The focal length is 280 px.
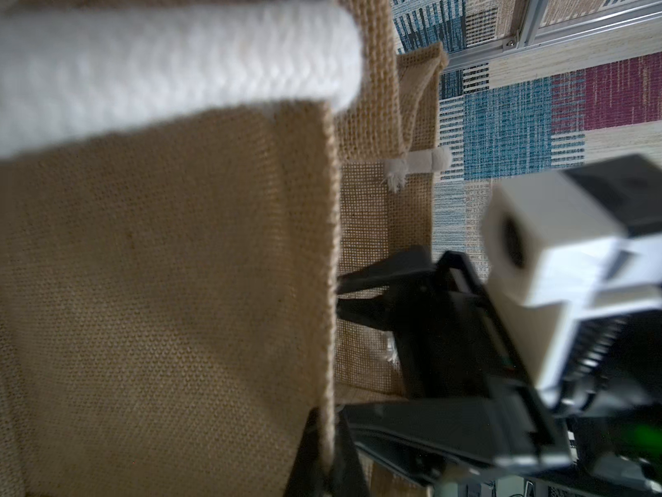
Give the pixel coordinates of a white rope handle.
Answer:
(139, 63)

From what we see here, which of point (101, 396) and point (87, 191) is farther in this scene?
point (101, 396)

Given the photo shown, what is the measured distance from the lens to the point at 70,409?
13.2cm

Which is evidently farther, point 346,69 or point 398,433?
point 398,433

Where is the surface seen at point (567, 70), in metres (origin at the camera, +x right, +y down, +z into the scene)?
(0.561, -0.394, 0.641)

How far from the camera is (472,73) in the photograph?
2.382 ft

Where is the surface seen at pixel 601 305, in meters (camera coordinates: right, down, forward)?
(0.089, 0.018, 0.090)

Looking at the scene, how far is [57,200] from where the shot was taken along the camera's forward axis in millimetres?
107

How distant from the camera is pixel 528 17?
22.14 inches

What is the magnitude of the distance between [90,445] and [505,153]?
34.57 inches

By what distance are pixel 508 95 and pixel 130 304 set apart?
886 millimetres

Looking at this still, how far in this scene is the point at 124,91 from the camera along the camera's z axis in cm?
4.4

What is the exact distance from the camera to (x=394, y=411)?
0.12 m

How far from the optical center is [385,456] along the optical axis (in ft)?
0.42

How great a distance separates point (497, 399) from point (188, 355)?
0.13m

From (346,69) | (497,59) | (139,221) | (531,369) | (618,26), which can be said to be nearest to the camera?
(346,69)

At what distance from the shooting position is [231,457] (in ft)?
0.41
